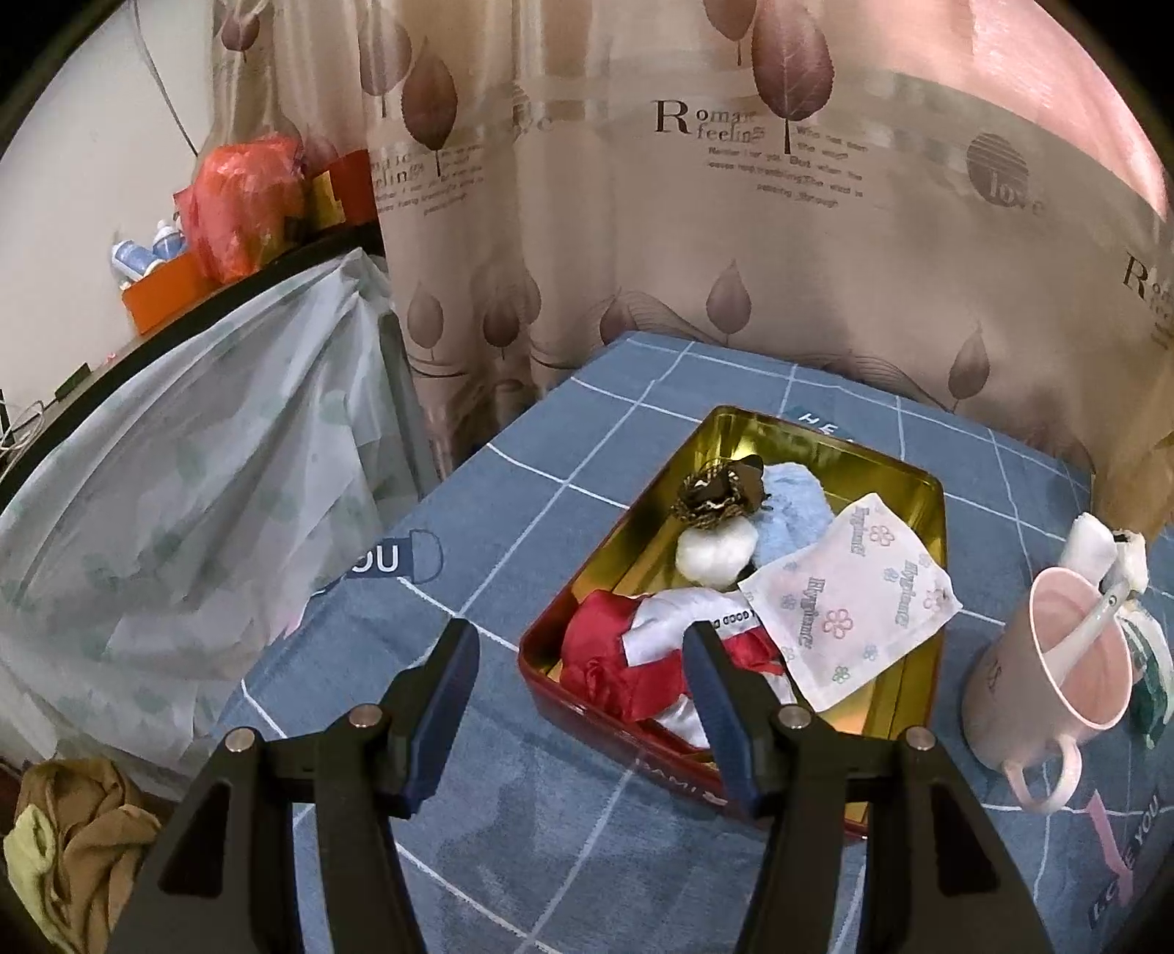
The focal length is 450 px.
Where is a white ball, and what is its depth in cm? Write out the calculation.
Location: (716, 552)
Endpoints: (675, 565), (755, 547)
Size in pixels = √((755 - 675)² + (565 - 547)²) = 82 px
True size ≈ 4.6 cm
Depth = focal length × true size / size in pixels = 450 × 4.6 / 82 = 25.2 cm
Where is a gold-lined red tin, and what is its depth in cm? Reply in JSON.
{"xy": [921, 665], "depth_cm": 16.3}
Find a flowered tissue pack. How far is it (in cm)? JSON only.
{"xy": [855, 595], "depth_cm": 18.1}
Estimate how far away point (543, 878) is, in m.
0.143
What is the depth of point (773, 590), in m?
0.209
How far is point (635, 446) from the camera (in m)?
0.358
